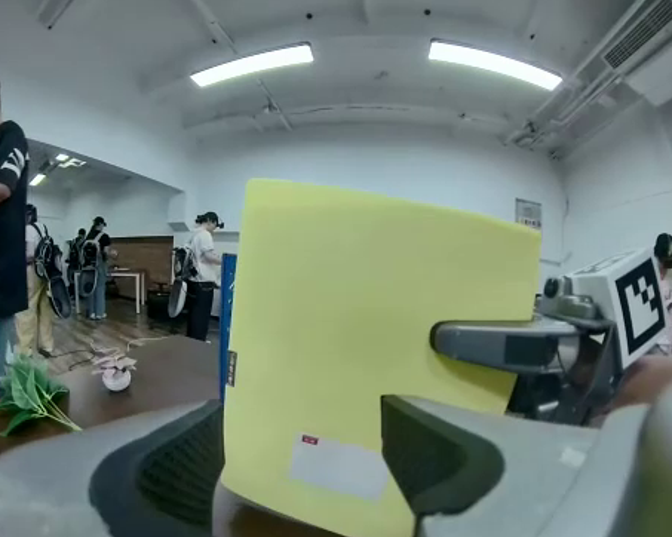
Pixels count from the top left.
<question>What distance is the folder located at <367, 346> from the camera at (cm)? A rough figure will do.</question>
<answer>Approximately 17 centimeters.</answer>
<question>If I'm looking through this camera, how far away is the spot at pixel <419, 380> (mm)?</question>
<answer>Estimated at 165 millimeters.</answer>
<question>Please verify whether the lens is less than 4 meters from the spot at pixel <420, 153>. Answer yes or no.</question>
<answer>Yes.</answer>
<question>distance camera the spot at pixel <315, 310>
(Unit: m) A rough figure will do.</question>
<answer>0.18 meters.</answer>
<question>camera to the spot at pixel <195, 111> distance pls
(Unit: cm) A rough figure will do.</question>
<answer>Looks like 262 centimeters.</answer>
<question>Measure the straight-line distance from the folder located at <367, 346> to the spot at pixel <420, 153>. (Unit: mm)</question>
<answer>Close to 3219 millimeters.</answer>
